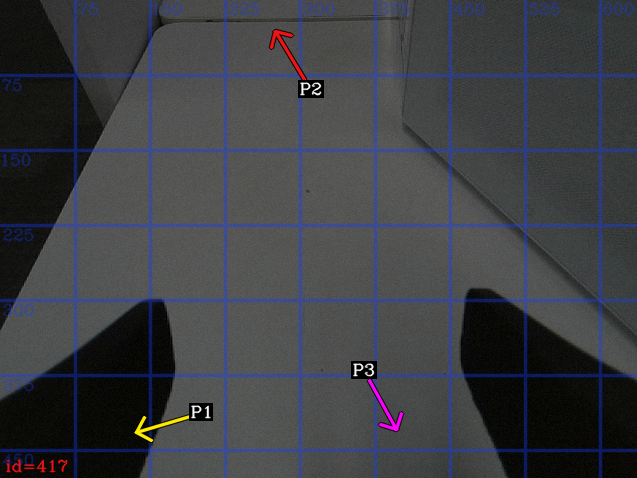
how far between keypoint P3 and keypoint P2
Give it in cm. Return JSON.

{"value_cm": 54.4}

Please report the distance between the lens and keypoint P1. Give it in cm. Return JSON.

{"value_cm": 10.1}

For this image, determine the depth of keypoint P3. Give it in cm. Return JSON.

{"value_cm": 34.2}

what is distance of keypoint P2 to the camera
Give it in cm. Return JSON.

{"value_cm": 68.8}

